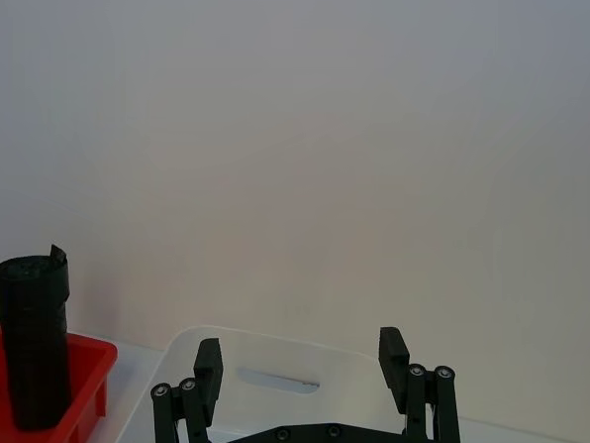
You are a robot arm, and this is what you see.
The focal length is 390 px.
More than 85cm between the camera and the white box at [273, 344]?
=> no
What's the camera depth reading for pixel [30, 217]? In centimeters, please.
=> The z-distance from the camera to pixel [30, 217] is 41.8cm.
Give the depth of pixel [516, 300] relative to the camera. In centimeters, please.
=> Pixel [516, 300] sits 39.3cm from the camera.
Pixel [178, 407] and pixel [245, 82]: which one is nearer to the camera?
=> Measured from the camera, the closer of pixel [178, 407] and pixel [245, 82] is pixel [178, 407].
